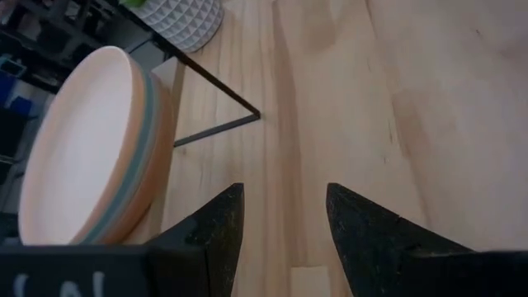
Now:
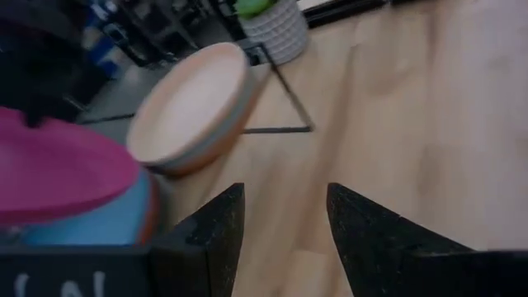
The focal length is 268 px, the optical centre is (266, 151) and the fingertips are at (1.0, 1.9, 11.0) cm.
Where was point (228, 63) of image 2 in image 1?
[118, 70]
